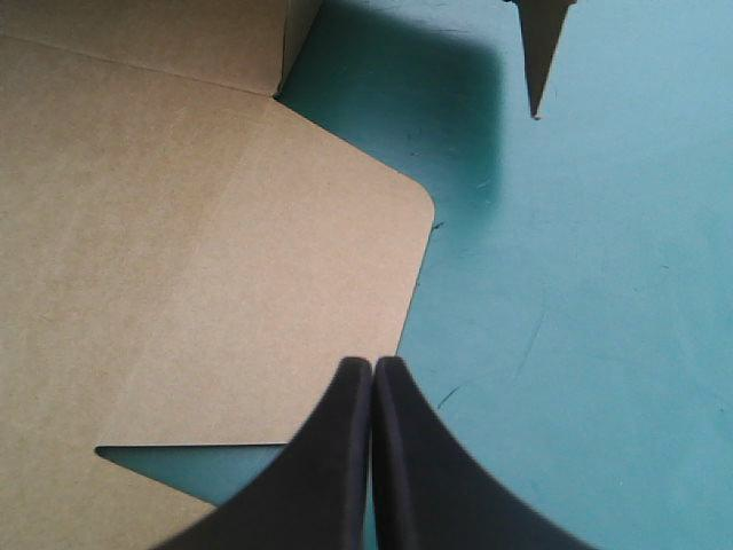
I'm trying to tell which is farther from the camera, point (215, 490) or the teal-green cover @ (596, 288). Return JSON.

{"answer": "teal-green cover @ (596, 288)"}

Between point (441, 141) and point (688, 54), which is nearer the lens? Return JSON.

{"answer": "point (441, 141)"}

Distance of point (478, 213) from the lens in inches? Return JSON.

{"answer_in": 10}

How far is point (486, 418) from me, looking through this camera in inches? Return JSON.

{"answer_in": 9}

